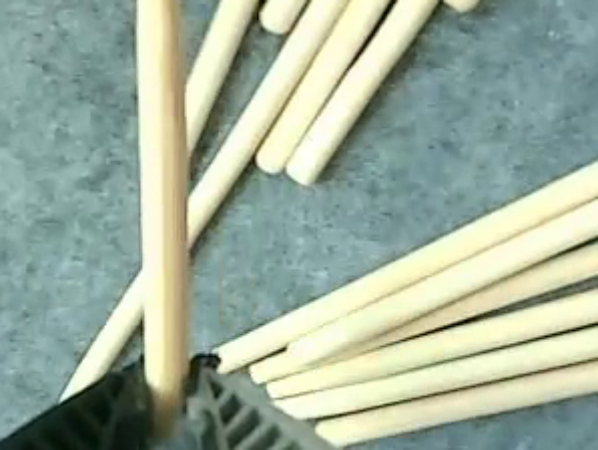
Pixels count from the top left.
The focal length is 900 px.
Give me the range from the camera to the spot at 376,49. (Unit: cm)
16 cm
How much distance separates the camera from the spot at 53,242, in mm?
178 mm
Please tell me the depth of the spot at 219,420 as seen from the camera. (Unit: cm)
12 cm
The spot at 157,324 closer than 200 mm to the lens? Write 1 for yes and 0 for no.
1
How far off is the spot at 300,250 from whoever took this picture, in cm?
17 cm
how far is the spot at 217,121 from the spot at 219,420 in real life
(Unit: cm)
7 cm
